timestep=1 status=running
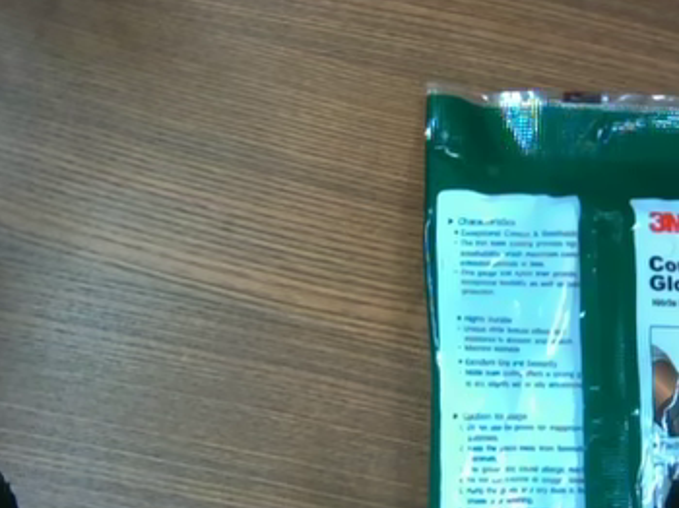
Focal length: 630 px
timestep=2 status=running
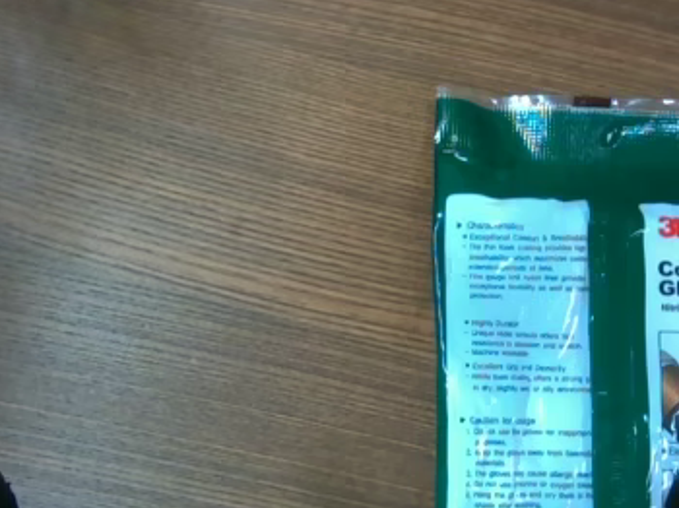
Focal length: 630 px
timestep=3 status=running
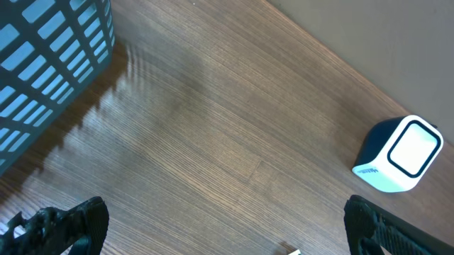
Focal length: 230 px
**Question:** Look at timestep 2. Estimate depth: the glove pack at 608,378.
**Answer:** Around 222 mm

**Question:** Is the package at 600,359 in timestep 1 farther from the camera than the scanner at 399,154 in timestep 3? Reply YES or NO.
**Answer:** NO

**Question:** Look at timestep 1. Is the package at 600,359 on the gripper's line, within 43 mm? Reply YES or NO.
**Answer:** NO

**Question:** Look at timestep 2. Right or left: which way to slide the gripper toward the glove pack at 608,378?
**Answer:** Right

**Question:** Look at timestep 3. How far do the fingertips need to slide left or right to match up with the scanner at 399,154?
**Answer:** Right by 286 mm

